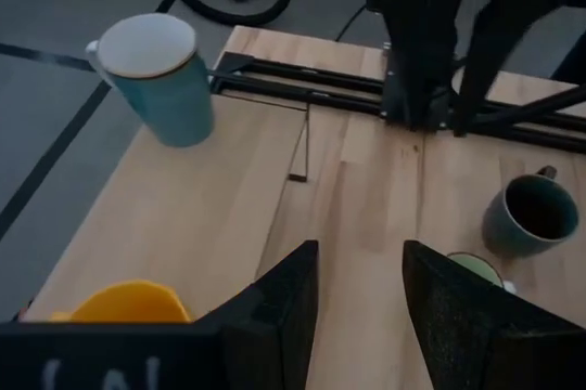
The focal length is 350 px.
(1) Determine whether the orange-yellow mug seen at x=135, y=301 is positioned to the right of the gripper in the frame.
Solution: No.
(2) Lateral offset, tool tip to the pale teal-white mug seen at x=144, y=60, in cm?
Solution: 18.8 cm to the left.
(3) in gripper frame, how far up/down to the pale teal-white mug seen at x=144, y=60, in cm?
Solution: 6.6 cm up.
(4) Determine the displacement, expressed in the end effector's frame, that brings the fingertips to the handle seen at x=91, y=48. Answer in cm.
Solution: 26.1 cm to the left, 7.9 cm up, 29.1 cm forward.
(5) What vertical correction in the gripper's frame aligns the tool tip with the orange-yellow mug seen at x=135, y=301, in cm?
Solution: 10.2 cm down.
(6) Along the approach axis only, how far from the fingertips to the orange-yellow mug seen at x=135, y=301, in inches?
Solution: Around 4.6 in.
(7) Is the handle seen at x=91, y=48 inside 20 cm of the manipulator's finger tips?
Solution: No.
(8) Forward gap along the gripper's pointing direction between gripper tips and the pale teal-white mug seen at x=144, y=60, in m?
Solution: Around 0.252 m.
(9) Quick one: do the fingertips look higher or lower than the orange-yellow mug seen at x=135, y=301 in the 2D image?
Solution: Higher.
